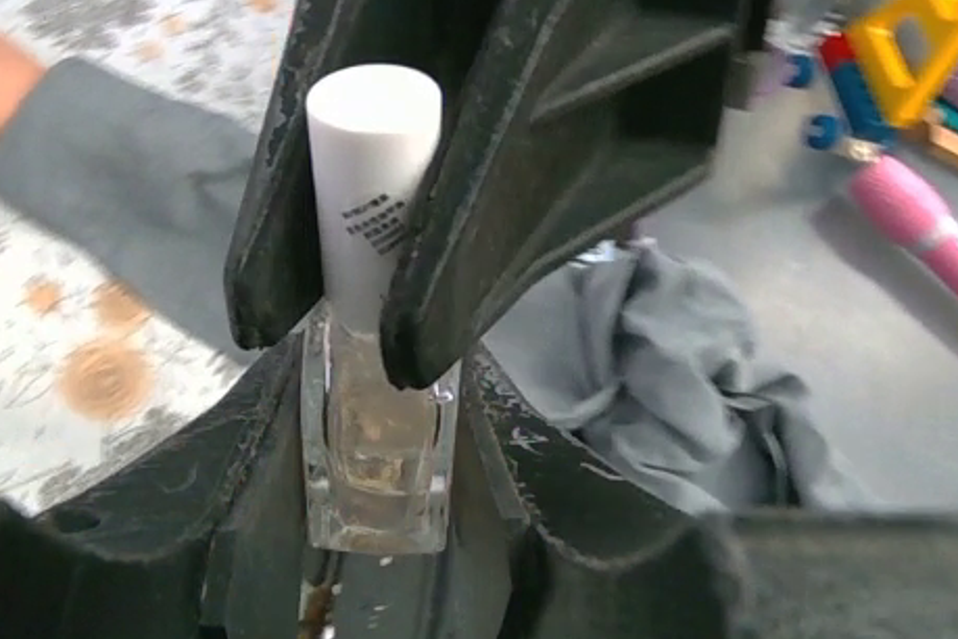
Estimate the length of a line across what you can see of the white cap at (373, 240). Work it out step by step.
Real size: about 3.3 cm
Endpoints: (373, 65), (373, 335)
Size in the image = 335 - 65 = 270 px
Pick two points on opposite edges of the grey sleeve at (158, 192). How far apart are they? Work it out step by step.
Real size: about 9.5 cm
Endpoints: (107, 270), (211, 114)
Size in the image = sqrt((211 - 107)^2 + (270 - 114)^2) = 187 px
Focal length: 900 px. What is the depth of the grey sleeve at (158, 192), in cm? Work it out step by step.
Depth = focal length * real size / size in the image = 900 * 9.5 / 187 = 45.7 cm
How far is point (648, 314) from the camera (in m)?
0.409
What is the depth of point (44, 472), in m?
0.394
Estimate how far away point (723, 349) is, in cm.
41.0
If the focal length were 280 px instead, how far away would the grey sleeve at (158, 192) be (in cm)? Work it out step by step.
Depth = focal length * real size / size in the image = 280 * 9.5 / 187 = 14.2 cm
